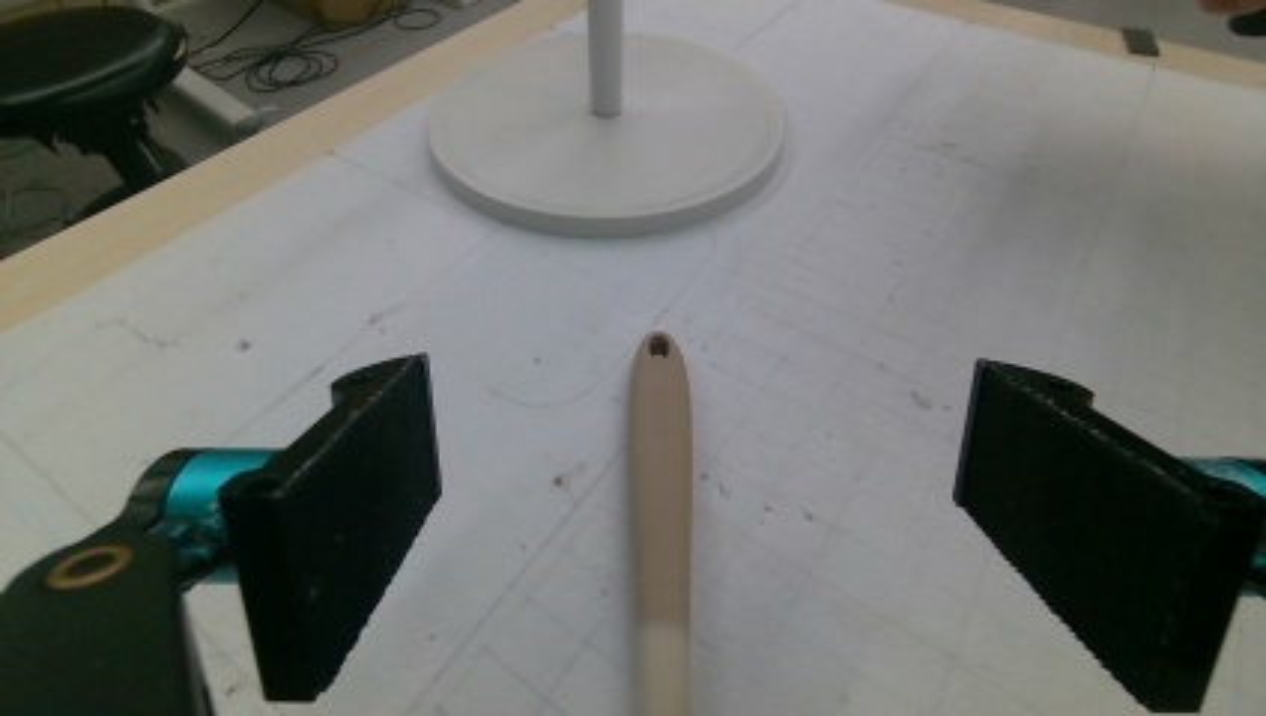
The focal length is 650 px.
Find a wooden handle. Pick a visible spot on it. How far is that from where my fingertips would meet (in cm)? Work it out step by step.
Where the fingertips would meet: pixel (692, 394), depth ~ 11.2 cm
Wooden handle: pixel (661, 448), depth ~ 22.6 cm
Forward = object depth - fingertip depth = 22.6 - 11.2 = 11.4 cm
Right of the fingertips ~ 0.0 cm
Down from the fingertips ~ 2.6 cm
Total distance = sqrt(forward**2 + right**2 + down**2) = sqrt(11.4**2 + 0.0**2 + 2.6**2) = 11.7 cm
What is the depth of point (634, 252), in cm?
31.7
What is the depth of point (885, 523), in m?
0.221
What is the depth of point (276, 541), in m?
0.062
